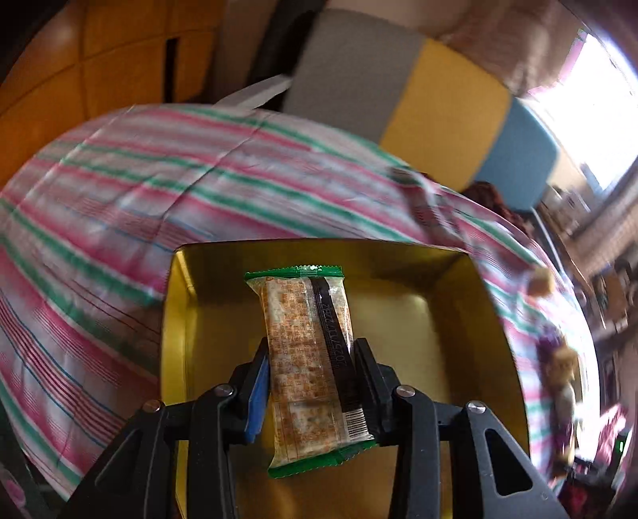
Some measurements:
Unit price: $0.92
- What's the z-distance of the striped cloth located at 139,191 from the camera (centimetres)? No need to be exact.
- 22 cm
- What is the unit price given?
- $0.92
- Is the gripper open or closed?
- Open
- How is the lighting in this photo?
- Dim indoors, with a bright window
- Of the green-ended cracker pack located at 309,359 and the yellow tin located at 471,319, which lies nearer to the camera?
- the green-ended cracker pack
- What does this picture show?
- A black gripper reaches toward a clear snack pack with green ends lying in a gold-coloured tray, with striped fabric spread around it in a room.
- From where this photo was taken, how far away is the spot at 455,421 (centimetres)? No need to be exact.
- 6 cm
